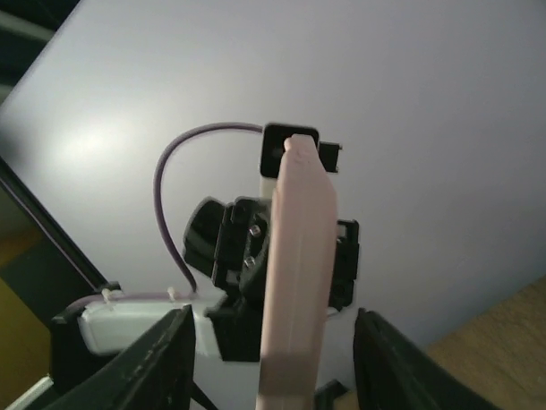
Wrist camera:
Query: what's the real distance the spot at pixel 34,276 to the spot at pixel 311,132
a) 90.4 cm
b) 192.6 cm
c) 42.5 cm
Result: a)
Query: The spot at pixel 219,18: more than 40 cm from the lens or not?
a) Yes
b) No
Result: a)
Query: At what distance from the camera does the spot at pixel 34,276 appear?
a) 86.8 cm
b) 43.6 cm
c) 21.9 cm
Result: a)
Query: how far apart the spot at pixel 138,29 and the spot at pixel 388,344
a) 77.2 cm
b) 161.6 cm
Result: a)
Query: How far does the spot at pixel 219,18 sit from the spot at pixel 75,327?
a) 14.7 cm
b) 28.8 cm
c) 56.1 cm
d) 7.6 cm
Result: c)
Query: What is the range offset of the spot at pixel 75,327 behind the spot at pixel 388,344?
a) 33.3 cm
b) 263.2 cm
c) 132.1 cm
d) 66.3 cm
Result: a)
